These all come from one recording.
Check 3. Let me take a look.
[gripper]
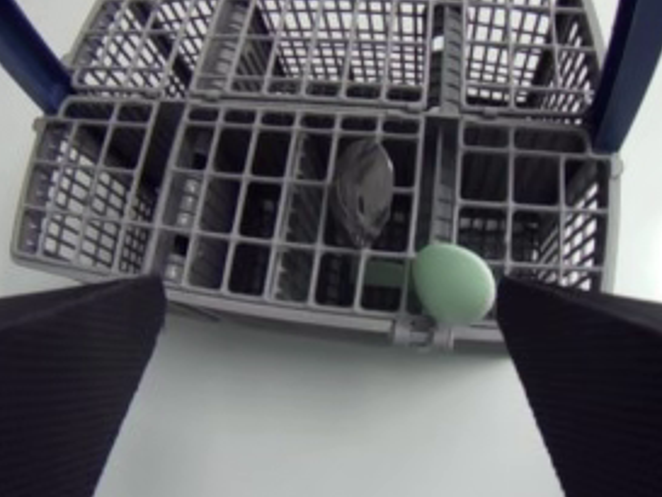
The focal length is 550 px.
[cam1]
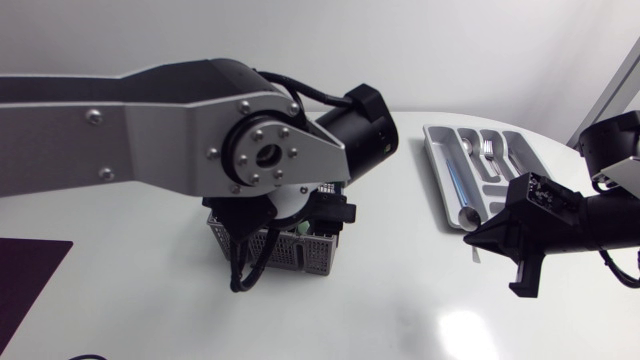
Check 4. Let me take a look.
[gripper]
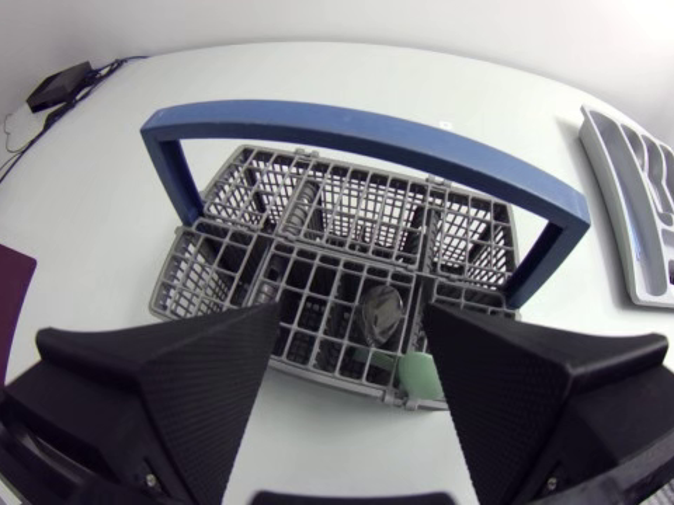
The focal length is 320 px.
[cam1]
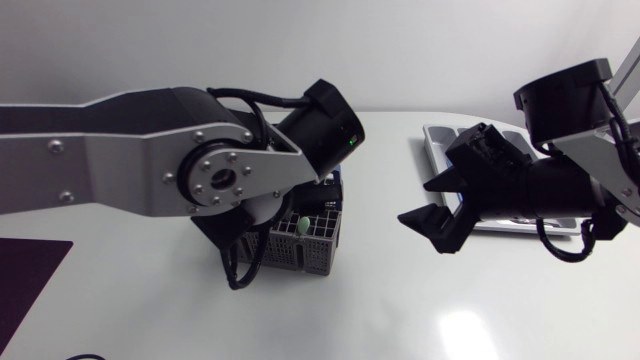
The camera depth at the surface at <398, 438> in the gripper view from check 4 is 0.237 meters.
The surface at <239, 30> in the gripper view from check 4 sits 0.555 meters from the camera.
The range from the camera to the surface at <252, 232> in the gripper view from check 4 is 0.194 meters.
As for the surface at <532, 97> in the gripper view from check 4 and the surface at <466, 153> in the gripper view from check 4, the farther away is the surface at <532, 97> in the gripper view from check 4.
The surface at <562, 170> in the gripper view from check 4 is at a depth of 0.381 meters.
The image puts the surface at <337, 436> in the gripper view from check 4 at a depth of 0.240 meters.
